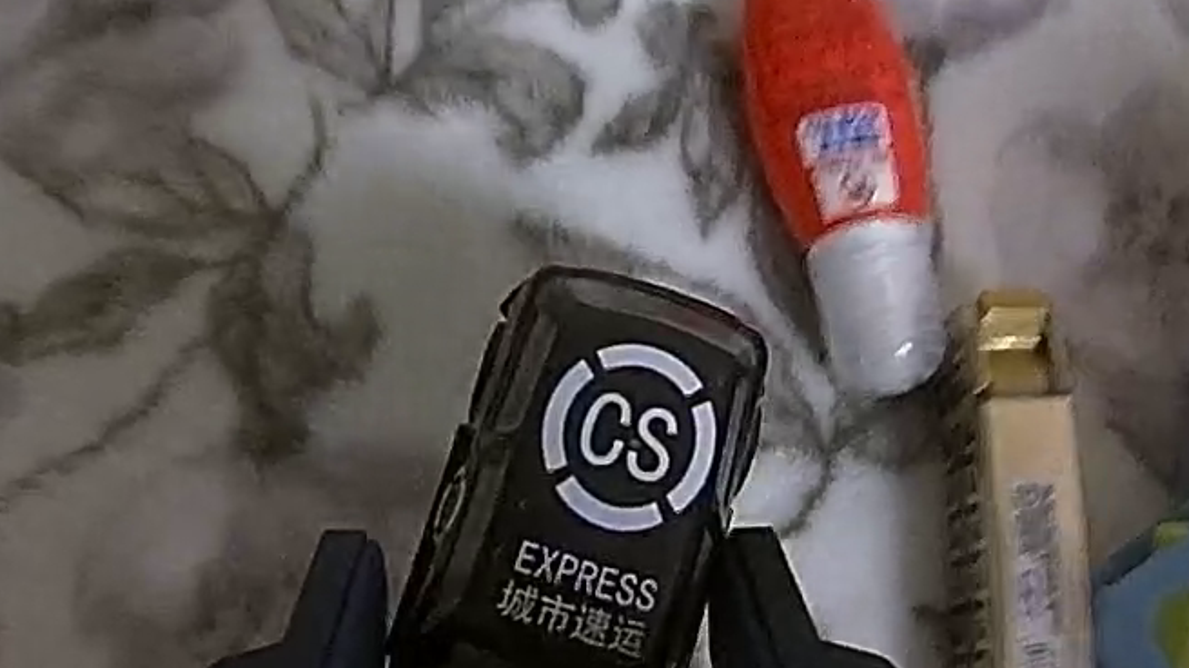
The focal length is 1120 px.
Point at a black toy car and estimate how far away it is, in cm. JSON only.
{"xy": [545, 621], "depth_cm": 10.2}
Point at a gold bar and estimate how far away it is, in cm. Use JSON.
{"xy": [1010, 434], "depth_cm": 15.1}
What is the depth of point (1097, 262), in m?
0.18
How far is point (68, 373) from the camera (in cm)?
18.9
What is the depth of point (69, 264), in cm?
19.7
